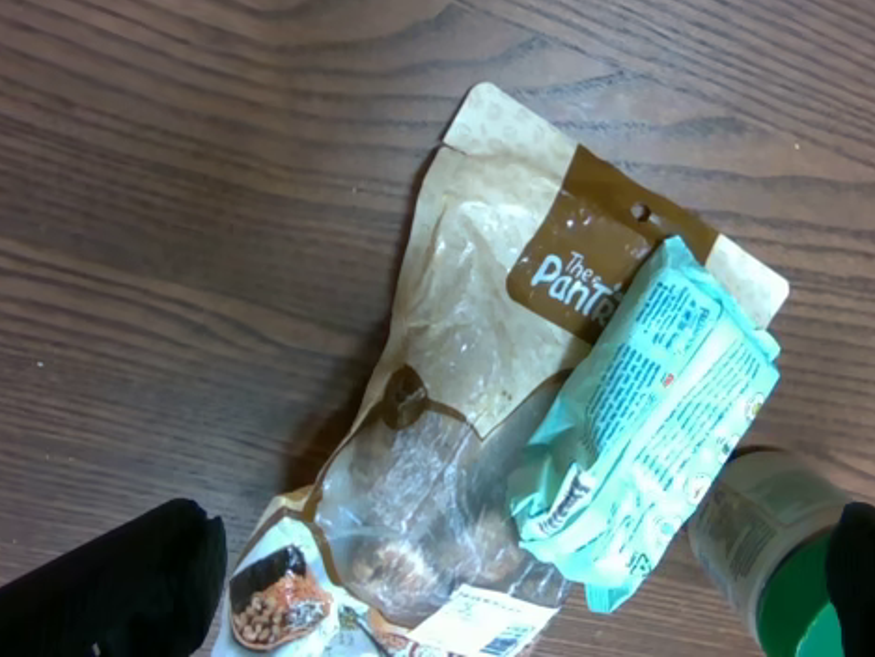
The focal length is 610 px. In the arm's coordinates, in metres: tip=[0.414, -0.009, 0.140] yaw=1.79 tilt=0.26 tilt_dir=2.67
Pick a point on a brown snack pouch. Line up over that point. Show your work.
Brown snack pouch: pixel (536, 228)
Where the gripper would land: (443, 335)
Offset right in the image ~ 0.033 m
Offset up in the image ~ 0.035 m
Image right, in the arm's axes = (cos(yaw), sin(yaw)) = (cos(1.79), sin(1.79)) = (-0.217, 0.976)
Image up, in the arm's axes = (-sin(yaw), cos(yaw)) = (-0.976, -0.217)
Move = offset right * image right + offset up * image up = 0.033 * (-0.217, 0.976) + 0.035 * (-0.976, -0.217) = (-0.041, 0.025) m
New position = tip + move = (0.414, -0.009) + (-0.041, 0.025) = (0.373, 0.016) m
Distance to move = sqrt((-0.041)**2 + 0.025**2) = 0.048 m
Lined up before moving (within 0.02 m)? 0.048 >= 0.02, so no
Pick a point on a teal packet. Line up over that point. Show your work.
Teal packet: pixel (670, 385)
Where the gripper would land: (443, 335)
Offset right in the image ~ 0.079 m
Offset up in the image ~ -0.019 m
Image right, in the arm's axes = (cos(yaw), sin(yaw)) = (cos(1.79), sin(1.79)) = (-0.217, 0.976)
Image up, in the arm's axes = (-sin(yaw), cos(yaw)) = (-0.976, -0.217)
Move = offset right * image right + offset up * image up = 0.079 * (-0.217, 0.976) + (-0.019) * (-0.976, -0.217) = (0.001, 0.081) m
New position = tip + move = (0.414, -0.009) + (0.001, 0.081) = (0.415, 0.072) m
Distance to move = sqrt(0.001**2 + 0.081**2) = 0.081 m
Lined up before moving (within 0.02 m)? 0.081 >= 0.02, so no
